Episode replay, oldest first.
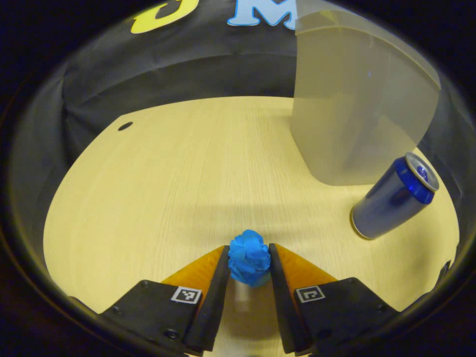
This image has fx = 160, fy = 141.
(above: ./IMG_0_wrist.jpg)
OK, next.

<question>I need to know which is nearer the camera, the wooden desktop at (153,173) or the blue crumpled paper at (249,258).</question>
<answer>the blue crumpled paper</answer>
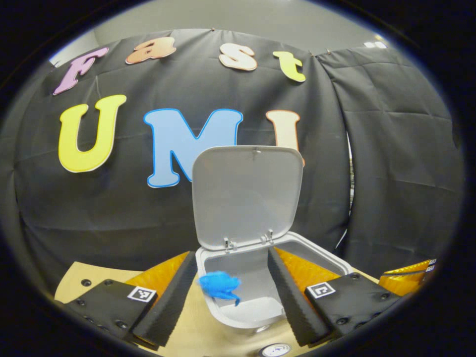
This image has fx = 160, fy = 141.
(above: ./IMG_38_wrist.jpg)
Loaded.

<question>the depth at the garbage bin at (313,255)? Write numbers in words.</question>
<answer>twenty-six centimetres</answer>
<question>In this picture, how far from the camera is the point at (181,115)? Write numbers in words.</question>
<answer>fifty-three centimetres</answer>
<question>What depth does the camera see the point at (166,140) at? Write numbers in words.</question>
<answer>fifty-two centimetres</answer>
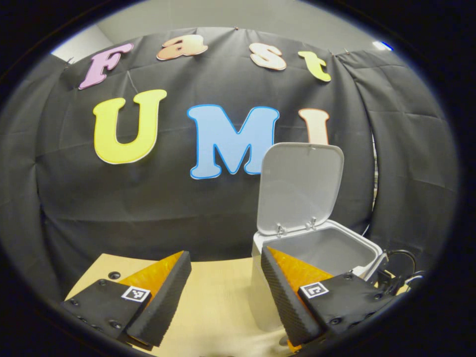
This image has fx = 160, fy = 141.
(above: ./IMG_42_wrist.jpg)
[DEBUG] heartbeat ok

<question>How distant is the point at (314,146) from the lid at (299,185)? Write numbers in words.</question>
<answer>nine centimetres</answer>
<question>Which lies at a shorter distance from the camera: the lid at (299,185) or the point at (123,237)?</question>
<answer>the lid at (299,185)</answer>
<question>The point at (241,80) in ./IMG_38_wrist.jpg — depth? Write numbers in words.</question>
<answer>fifty-four centimetres</answer>
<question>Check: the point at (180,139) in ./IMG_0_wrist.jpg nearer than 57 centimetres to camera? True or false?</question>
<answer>true</answer>
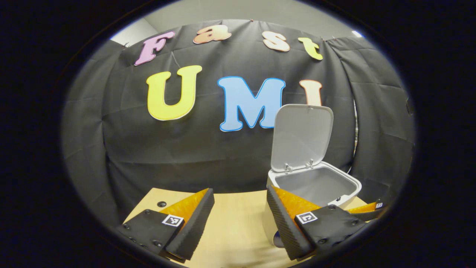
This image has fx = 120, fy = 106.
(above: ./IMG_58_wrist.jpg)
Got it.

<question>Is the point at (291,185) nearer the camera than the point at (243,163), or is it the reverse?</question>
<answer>the point at (291,185)</answer>
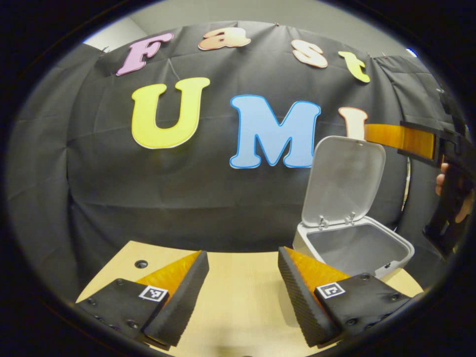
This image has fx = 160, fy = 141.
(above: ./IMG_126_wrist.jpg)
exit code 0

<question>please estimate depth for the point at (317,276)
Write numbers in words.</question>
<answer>eight centimetres</answer>
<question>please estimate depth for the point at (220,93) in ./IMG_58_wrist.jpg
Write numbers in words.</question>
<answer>fifty-nine centimetres</answer>
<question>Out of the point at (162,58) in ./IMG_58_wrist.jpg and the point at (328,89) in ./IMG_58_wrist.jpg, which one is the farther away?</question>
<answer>the point at (328,89) in ./IMG_58_wrist.jpg</answer>
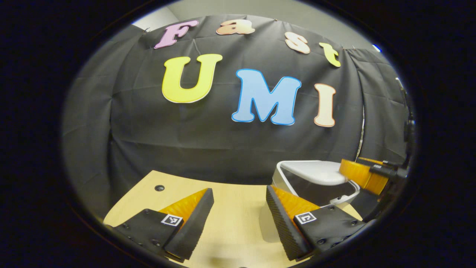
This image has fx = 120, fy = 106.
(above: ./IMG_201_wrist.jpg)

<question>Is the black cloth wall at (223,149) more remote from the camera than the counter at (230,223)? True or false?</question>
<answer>true</answer>
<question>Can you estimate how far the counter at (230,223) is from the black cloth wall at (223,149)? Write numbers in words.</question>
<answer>forty-four centimetres</answer>
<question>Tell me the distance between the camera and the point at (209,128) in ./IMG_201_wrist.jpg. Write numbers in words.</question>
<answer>sixty-three centimetres</answer>
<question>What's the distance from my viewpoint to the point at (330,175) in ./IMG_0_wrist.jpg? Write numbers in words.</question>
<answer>twenty centimetres</answer>
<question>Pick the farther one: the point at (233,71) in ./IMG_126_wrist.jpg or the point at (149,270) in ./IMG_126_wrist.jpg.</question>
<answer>the point at (233,71) in ./IMG_126_wrist.jpg</answer>
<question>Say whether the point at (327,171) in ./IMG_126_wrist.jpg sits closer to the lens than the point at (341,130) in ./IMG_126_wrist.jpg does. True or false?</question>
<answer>true</answer>
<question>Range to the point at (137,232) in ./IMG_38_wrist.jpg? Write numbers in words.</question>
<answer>forty-nine centimetres</answer>
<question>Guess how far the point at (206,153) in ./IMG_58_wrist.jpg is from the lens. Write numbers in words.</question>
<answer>sixty-three centimetres</answer>
